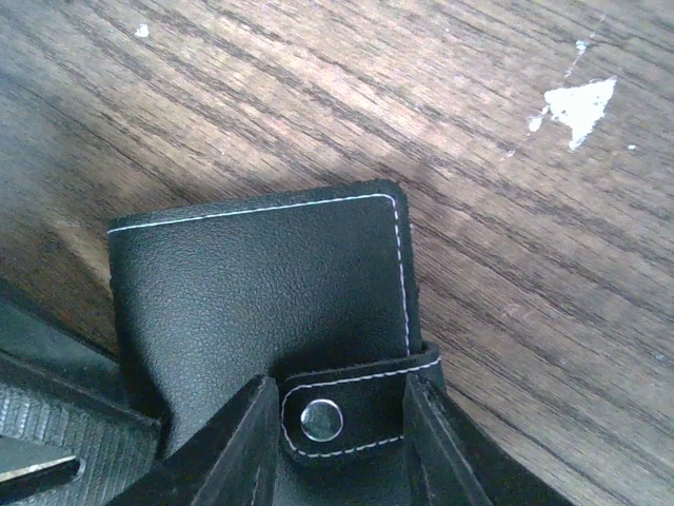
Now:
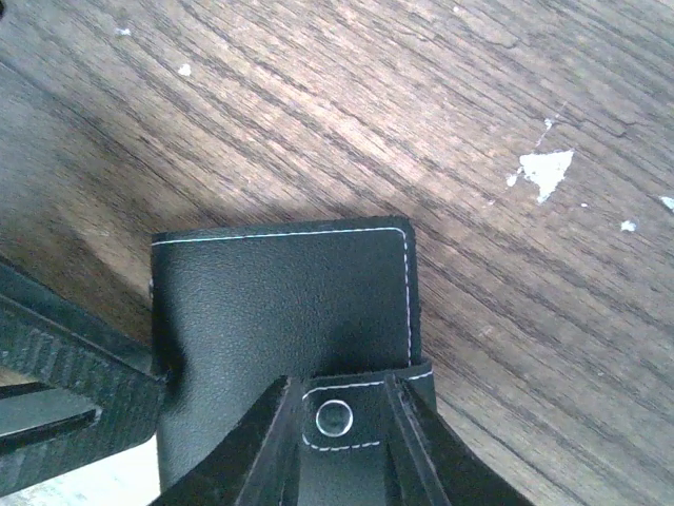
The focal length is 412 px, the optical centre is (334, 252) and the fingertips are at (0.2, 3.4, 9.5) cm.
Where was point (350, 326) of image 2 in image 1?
[335, 313]
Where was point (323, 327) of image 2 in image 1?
[304, 316]
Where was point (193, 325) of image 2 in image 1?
[155, 322]
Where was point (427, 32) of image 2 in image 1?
out of view
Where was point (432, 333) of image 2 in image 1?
[444, 316]
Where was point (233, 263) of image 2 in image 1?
[193, 248]
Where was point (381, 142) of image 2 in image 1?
[371, 92]
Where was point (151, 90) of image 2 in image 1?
[108, 58]
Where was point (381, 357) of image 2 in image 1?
[374, 348]
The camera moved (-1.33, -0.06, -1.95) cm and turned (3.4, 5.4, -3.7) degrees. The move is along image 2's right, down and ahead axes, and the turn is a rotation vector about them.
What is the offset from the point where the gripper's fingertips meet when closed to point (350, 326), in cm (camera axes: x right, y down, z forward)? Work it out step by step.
In image 1: (335, 313)
Lens distortion: small
Without the rotation = (335, 313) rotated by (-3.4, -5.4, 3.7) degrees = (291, 337)
Disparity in x = 291 − 350 = -59 px
Pixels from centre = 291 − 334 = -43 px
Depth = (focal length × move right − pixels from centre × move ahead) ÷ disparity = (412 × (-1.33) − (-43) × (-1.95)) ÷ (-59) = (-547.96 − 83.85) ÷ (-59) = -631.81 ÷ (-59) = 10.7 cm
Right of the camera = (x − centre x) × depth ÷ focal length = (350 − 334) × 10.7 ÷ 412 = 0.4 cm
Down from the camera = (y − centre y) × depth ÷ focal length = (326 − 252) × 10.7 ÷ 412 = 1.9 cm
From the fingertips = (right, down, depth) − fingertips = (0.4, 1.9, 10.7) − (0.2, 3.4, 9.5) = (0.2, -1.5, 1.2) cm
Is that point where the fingertips would close? no
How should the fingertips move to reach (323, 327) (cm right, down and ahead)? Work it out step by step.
In image 1: (304, 316)
Lens distortion: small
Without the rotation = (304, 316) rotated by (-3.4, -5.4, 3.7) degrees = (259, 339)
Disparity in x = 259 − 323 = -64 px
Pixels from centre = 259 − 334 = -75 px
Depth = (focal length × move right − pixels from centre × move ahead) ÷ disparity = (412 × (-1.33) − (-75) × (-1.95)) ÷ (-64) = (-547.96 − 146.25) ÷ (-64) = -694.21 ÷ (-64) = 10.8 cm
Right of the camera = (x − centre x) × depth ÷ focal length = (323 − 334) × 10.8 ÷ 412 = -0.3 cm
Down from the camera = (y − centre y) × depth ÷ focal length = (327 − 252) × 10.8 ÷ 412 = 2.0 cm
From the fingertips = (right, down, depth) − fingertips = (-0.3, 2.0, 10.8) − (0.2, 3.4, 9.5) = (-0.5, -1.4, 1.3) cm
Is that point where the fingertips would close? no
